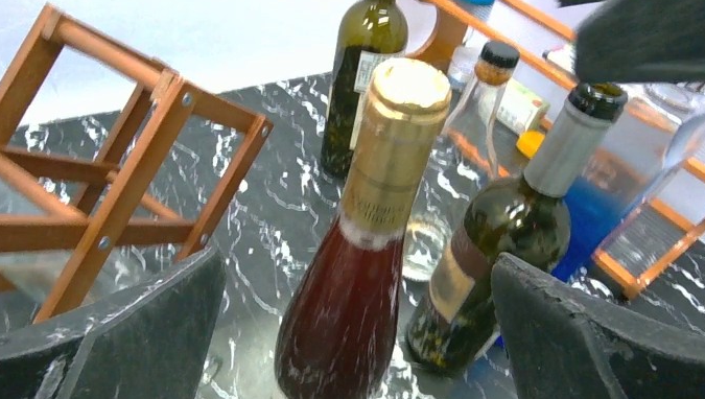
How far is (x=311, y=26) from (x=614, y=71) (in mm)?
679

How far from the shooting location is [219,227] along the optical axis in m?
0.501

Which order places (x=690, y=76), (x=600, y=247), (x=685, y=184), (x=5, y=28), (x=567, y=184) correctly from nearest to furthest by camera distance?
(x=690, y=76), (x=567, y=184), (x=600, y=247), (x=5, y=28), (x=685, y=184)

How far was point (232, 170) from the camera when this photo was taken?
0.376 meters

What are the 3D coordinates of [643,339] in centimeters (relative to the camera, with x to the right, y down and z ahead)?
(5.1, 2.4, 7.6)

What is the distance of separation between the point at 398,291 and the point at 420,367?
229 millimetres

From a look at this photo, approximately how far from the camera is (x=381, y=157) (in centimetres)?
15.9

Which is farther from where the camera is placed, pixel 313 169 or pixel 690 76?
pixel 313 169

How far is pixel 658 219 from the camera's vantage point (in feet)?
2.036

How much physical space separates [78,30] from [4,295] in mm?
255

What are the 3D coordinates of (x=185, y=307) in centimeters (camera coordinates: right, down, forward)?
(-4.4, 2.8, 11.8)

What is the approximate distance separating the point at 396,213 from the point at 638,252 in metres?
0.533

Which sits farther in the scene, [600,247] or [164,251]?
[164,251]

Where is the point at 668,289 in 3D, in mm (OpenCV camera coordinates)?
(392, 112, 544)

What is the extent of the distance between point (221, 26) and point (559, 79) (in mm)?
455

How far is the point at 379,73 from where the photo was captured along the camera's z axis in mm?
151

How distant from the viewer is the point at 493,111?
371 mm

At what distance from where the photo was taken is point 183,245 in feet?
1.238

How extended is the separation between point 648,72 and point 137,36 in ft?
2.064

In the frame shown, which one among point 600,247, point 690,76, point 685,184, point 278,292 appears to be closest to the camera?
point 690,76

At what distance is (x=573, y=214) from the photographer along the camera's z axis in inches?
12.97

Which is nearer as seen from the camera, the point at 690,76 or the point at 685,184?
the point at 690,76

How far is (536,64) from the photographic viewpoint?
1.817 ft
